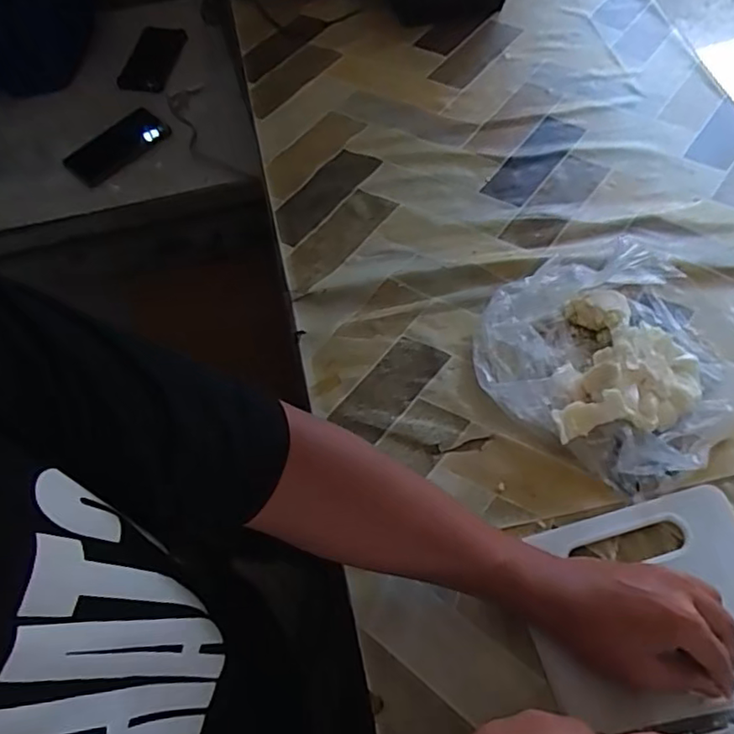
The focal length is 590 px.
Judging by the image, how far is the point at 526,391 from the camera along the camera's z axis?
516 millimetres

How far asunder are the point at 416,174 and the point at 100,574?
1.777ft

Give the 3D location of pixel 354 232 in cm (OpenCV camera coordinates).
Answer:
(-1.3, -14.6, 63.8)

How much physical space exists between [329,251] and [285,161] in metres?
0.151

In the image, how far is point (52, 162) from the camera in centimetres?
95.1

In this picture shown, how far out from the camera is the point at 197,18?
1002 millimetres

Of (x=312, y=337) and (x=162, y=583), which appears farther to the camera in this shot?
(x=312, y=337)

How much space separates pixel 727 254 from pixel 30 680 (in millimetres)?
695

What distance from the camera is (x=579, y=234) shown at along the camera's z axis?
2.080 ft

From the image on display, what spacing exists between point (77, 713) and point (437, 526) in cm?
23.1

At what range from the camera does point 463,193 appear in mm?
670

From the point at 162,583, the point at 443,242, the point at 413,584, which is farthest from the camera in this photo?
the point at 443,242

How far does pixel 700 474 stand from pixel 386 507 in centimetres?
29.7

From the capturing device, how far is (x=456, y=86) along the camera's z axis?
75.6 centimetres

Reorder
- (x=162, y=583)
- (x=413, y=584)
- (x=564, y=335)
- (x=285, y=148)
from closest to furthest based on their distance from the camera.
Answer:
(x=162, y=583)
(x=413, y=584)
(x=564, y=335)
(x=285, y=148)

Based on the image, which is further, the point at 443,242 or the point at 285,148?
the point at 285,148

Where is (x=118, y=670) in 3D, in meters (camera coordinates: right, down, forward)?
(-0.126, 0.154, 0.299)

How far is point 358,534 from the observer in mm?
406

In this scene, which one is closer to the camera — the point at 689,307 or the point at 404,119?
the point at 689,307

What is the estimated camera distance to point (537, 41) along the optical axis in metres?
0.792

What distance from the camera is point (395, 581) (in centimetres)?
47.2

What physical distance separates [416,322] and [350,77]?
40.0 centimetres

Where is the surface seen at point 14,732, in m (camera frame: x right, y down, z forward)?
(-0.144, 0.150, 0.241)
